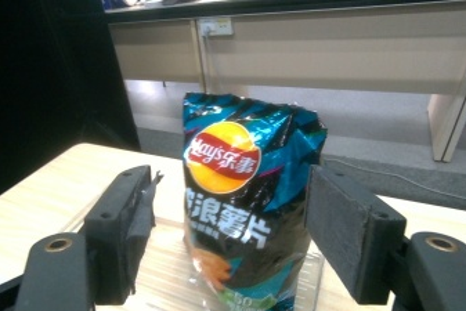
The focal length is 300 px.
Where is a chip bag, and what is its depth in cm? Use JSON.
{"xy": [241, 201], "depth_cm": 22.7}
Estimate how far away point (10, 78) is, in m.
1.216
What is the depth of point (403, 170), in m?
1.378
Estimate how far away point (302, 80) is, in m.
1.483
